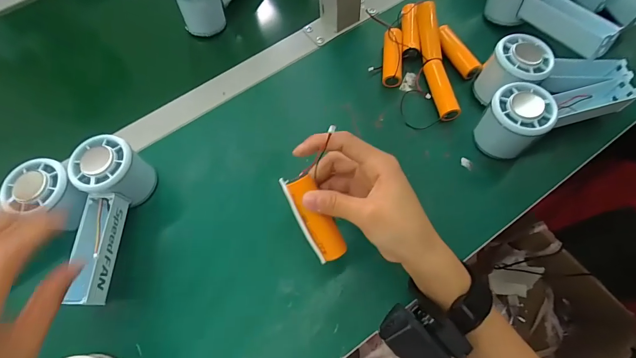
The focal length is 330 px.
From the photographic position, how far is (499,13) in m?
0.413

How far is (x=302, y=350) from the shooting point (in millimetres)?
287

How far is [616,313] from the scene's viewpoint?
628 millimetres

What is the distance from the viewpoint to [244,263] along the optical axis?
33.3 centimetres

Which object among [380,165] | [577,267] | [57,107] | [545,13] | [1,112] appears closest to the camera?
[380,165]

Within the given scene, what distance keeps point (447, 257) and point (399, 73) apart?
0.729ft

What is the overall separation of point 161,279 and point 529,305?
765mm

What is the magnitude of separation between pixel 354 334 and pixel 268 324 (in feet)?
0.262

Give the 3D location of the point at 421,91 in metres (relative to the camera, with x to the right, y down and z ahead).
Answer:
(0.122, -0.102, 0.387)

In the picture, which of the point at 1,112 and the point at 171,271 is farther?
the point at 1,112

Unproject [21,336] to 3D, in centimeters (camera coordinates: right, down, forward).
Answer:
(-16.7, 8.8, 18.6)

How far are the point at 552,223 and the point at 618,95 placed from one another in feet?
1.471

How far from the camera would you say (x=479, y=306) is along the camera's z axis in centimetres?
24.4

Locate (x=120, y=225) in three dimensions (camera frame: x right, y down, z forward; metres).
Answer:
(-0.191, 0.045, 0.320)

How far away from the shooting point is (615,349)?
2.112ft

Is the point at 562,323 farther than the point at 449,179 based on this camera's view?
Yes

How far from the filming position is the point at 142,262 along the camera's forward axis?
1.088 ft

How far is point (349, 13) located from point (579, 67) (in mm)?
284

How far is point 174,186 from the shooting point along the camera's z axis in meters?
0.359

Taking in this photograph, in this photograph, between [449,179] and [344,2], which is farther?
[344,2]

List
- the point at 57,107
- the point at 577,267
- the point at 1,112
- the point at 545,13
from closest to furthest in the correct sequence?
the point at 545,13, the point at 577,267, the point at 1,112, the point at 57,107

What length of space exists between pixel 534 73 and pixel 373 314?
27.6cm

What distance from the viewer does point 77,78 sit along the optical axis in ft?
3.139
